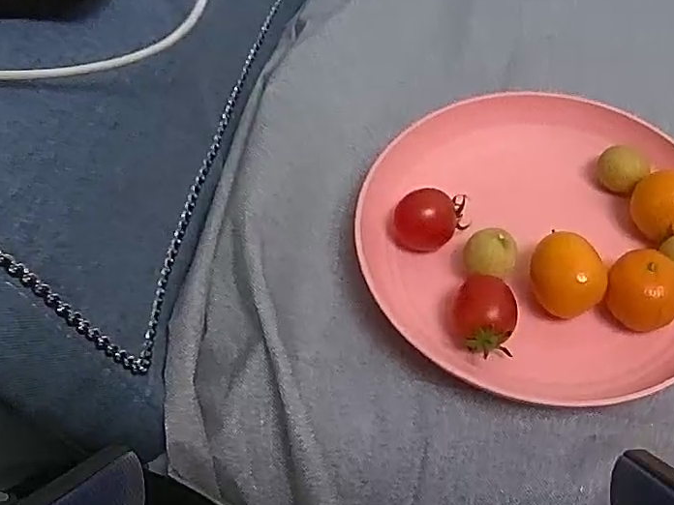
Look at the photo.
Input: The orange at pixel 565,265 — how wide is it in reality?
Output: 3.6 cm
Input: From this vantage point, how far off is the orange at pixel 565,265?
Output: 32.4 cm
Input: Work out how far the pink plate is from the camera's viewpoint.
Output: 39.6 cm
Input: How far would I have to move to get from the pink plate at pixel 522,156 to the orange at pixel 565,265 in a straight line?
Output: 9.6 cm
